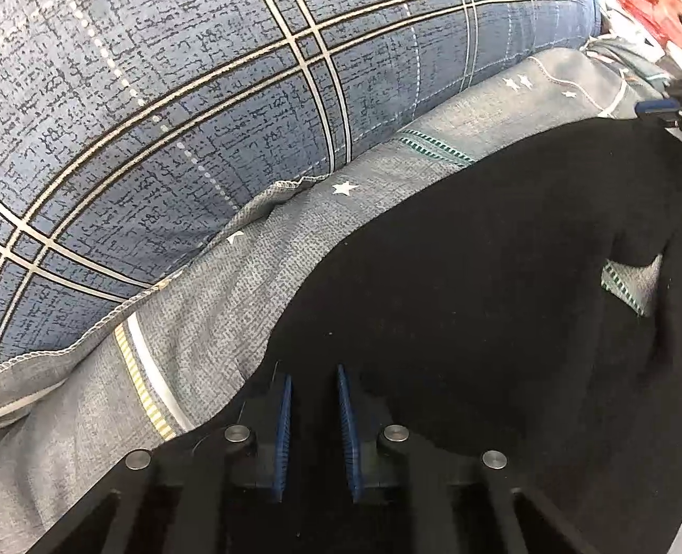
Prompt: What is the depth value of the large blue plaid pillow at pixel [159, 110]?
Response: Around 9.2cm

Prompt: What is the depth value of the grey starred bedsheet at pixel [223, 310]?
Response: Around 13.5cm

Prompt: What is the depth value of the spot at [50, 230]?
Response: Around 8.2cm

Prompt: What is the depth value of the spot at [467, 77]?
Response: Around 20.6cm

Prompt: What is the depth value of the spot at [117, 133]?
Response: Around 8.5cm

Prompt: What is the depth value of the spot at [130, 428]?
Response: Around 10.5cm

